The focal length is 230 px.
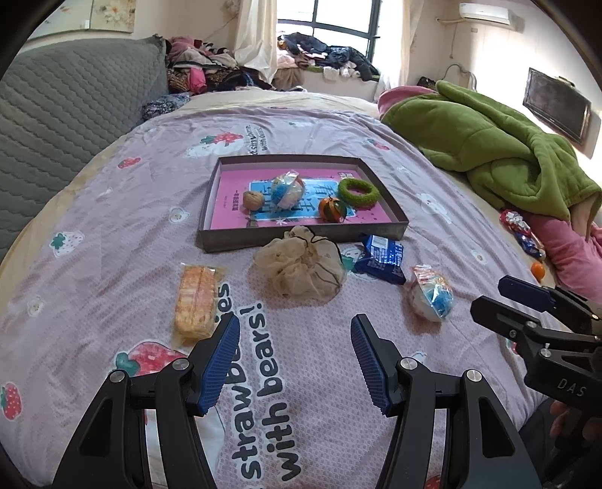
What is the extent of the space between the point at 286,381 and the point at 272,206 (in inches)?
10.33

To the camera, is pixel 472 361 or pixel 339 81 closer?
pixel 472 361

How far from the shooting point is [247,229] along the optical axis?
27.9cm

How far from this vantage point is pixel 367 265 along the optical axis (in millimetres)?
267

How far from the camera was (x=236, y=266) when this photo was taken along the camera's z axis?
272 millimetres

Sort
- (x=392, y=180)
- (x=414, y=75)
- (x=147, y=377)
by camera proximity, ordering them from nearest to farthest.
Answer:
1. (x=147, y=377)
2. (x=392, y=180)
3. (x=414, y=75)

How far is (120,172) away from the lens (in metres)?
0.414

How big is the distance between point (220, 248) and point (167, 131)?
0.595 m

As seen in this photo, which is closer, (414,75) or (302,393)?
(302,393)

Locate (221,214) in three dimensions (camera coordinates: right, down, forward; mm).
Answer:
(-115, -66, 336)

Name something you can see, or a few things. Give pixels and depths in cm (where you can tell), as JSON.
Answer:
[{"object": "wrapped orange wafer bar", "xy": [196, 297], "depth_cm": 21.2}, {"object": "blue snack packet", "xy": [381, 258], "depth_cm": 26.5}, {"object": "fuzzy green ring", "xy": [358, 193]}, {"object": "shallow grey tray", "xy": [276, 238]}, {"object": "lilac bedsheet", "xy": [444, 188], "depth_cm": 46.8}, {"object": "crumpled green blanket", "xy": [501, 150]}]

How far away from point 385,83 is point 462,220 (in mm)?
2851

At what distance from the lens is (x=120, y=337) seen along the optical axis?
0.594 feet

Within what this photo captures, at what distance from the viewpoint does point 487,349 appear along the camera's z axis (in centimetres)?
20.1

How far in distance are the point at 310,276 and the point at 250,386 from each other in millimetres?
121

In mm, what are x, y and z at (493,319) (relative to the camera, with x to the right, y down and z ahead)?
(122, 39, 103)

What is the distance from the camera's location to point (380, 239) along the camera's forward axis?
0.950 ft

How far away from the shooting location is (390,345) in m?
0.087
